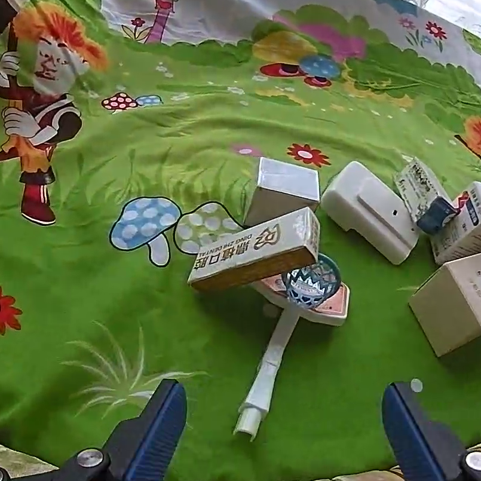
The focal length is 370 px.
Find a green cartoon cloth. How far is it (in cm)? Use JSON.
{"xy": [110, 133], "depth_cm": 27.6}
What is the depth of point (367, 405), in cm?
21.7
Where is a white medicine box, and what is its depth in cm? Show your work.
Position in the image: (287, 187)
Opposite edges: (253, 191), (316, 206)
Span in pixels = sqrt((316 - 253)**2 + (206 - 191)**2) = 65 px
Actual span ~ 4.3 cm
Distance from the camera = focal length * actual span / span in pixels = 370 * 4.3 / 65 = 24.5 cm
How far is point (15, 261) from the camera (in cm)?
18.2
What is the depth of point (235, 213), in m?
0.265
